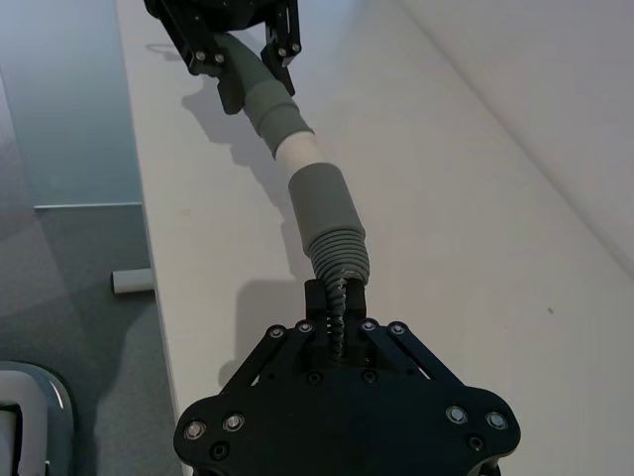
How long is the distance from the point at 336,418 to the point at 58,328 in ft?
4.433

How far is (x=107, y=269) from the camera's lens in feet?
4.333

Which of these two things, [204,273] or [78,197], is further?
[78,197]

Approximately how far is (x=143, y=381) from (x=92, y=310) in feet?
0.943

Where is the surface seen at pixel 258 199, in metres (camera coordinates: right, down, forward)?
(-0.052, -0.032, 0.331)

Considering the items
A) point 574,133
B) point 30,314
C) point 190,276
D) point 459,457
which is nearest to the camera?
point 459,457

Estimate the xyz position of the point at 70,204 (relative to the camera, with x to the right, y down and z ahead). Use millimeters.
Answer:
(-930, -124, 1445)

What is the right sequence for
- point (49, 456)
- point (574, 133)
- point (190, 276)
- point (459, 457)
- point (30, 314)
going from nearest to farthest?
point (459, 457), point (190, 276), point (574, 133), point (49, 456), point (30, 314)

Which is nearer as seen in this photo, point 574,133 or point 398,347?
point 398,347

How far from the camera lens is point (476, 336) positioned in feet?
1.066

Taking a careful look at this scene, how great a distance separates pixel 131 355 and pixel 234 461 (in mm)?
1251

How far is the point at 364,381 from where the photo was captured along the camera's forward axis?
0.374 feet

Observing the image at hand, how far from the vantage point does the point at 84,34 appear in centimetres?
97.6

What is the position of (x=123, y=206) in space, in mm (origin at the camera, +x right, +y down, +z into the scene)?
(-747, -119, 1478)

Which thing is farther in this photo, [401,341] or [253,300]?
[253,300]

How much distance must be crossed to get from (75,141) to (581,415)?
4.686ft

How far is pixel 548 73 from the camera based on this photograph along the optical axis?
0.590m

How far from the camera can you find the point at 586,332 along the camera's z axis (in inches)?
14.40

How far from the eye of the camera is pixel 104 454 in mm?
1014

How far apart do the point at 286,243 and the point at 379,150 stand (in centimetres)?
19.0

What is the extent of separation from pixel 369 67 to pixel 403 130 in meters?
0.142

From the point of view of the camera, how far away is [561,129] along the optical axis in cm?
58.8

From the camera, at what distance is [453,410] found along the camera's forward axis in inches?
4.10
